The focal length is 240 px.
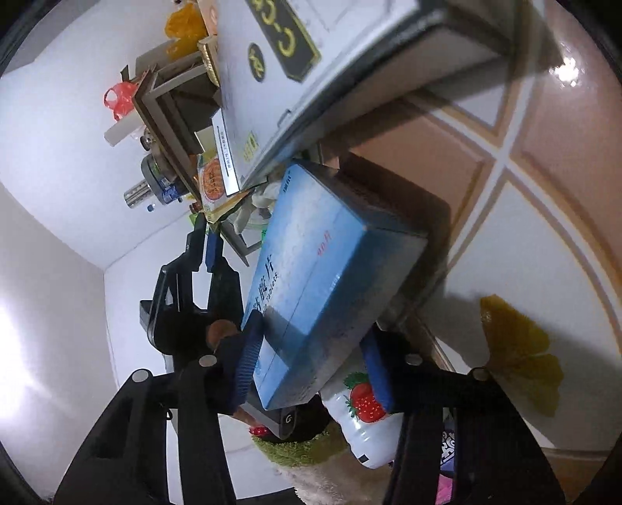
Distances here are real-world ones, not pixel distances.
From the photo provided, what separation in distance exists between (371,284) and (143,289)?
2.678 metres

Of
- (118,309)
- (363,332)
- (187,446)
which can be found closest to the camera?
(187,446)

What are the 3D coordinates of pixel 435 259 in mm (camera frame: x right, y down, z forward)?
(42, 1, 71)

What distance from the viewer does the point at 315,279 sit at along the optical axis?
80mm

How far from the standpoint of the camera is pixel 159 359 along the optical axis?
1716 millimetres

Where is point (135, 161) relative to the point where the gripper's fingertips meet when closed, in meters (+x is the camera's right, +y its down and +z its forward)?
(-1.588, -0.914, 1.529)

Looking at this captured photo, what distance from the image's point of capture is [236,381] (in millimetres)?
72

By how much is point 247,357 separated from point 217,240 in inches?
6.94

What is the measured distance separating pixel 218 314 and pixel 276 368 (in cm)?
17.0

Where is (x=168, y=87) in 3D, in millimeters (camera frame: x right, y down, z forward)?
(-450, -547, 528)

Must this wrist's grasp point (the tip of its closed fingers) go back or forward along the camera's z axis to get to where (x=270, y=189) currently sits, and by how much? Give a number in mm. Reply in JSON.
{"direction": "forward", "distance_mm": 46}

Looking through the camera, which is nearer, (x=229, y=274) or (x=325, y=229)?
(x=325, y=229)

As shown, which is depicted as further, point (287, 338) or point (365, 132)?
point (287, 338)

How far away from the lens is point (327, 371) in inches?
4.22

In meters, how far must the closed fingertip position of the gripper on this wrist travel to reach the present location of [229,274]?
0.168

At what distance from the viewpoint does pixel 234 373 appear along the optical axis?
2.92 inches

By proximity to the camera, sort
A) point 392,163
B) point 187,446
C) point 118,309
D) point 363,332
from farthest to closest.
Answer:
point 118,309, point 363,332, point 392,163, point 187,446

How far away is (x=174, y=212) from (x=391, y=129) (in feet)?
9.244

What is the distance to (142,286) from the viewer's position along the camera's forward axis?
6.850 feet

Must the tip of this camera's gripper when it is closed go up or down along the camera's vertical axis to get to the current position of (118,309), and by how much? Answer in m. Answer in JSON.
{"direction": "down", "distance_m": 0.543}

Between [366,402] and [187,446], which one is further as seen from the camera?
[366,402]

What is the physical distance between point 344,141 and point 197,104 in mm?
1790

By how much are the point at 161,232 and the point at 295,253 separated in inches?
112.63

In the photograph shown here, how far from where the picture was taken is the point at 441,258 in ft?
0.220

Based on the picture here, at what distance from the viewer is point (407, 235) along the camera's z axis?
6.3cm

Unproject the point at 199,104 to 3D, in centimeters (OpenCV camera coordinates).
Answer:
(-77.2, -108.4, 131.8)

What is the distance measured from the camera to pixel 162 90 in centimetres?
52.4
